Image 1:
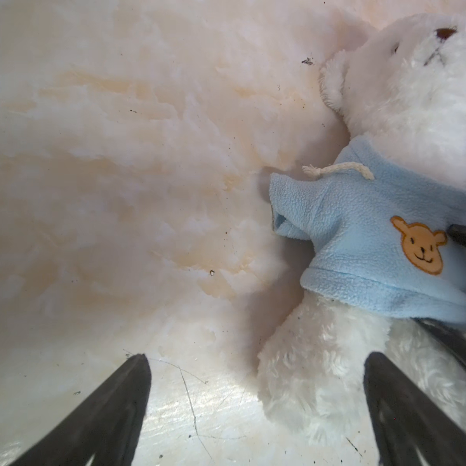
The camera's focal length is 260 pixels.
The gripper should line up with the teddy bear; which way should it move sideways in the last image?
right
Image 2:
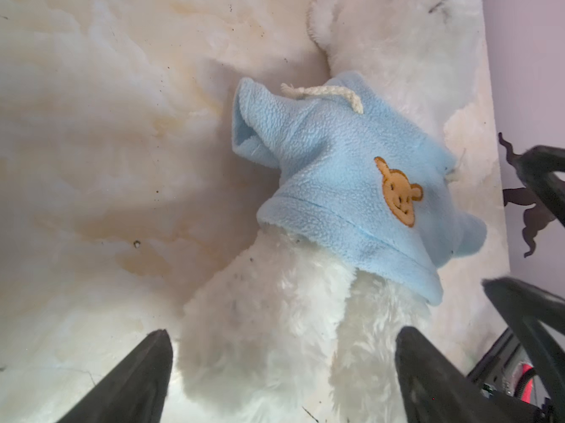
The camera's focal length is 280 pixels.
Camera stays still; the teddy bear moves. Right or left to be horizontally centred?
left
